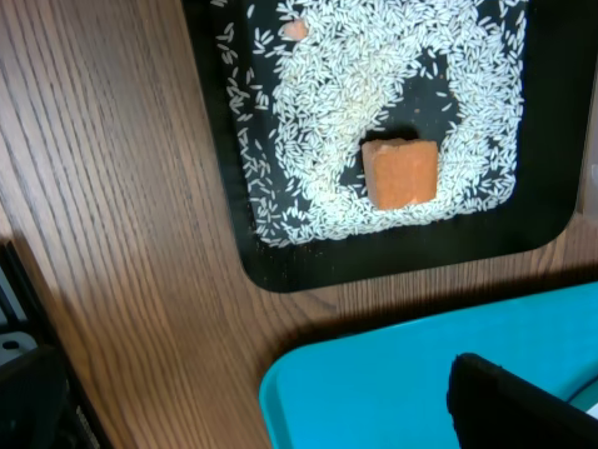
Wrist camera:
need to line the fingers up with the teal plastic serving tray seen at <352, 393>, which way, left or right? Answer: Right
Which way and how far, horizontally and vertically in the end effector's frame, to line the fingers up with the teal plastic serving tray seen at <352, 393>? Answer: 7.6 centimeters right / 19.2 centimeters down
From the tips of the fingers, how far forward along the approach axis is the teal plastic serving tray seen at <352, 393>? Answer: 16.2 centimeters
